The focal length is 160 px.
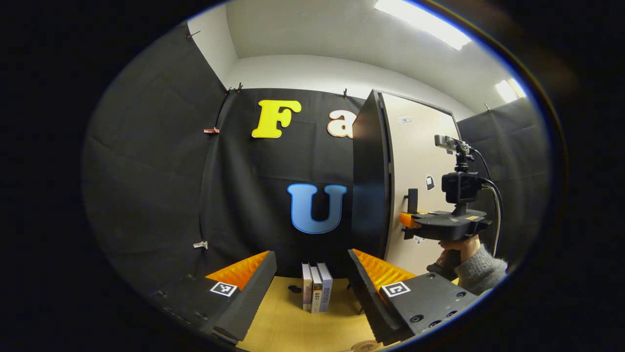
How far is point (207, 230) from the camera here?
2.207 feet

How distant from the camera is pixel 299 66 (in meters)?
1.059

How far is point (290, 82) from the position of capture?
39.02 inches

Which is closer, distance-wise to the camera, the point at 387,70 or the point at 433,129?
the point at 433,129

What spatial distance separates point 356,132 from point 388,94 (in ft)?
0.948

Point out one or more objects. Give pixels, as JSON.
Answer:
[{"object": "counter", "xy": [288, 327]}]

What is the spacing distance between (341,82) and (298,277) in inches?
64.11

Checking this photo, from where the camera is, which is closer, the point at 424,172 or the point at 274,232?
the point at 424,172

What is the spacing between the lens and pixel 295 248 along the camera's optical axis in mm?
756

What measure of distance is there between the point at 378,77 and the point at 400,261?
1667 mm

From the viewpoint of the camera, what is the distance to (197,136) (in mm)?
619

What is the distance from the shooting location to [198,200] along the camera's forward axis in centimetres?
67.1

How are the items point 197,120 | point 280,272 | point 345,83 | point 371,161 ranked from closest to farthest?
1. point 371,161
2. point 197,120
3. point 280,272
4. point 345,83

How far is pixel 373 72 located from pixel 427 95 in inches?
27.92

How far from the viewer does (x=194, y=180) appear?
633 millimetres

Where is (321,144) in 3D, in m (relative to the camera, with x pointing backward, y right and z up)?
(-0.872, 0.061, 0.219)

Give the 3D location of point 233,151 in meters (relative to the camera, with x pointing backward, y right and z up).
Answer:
(-0.777, -0.429, 0.169)

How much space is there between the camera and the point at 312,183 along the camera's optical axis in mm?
819
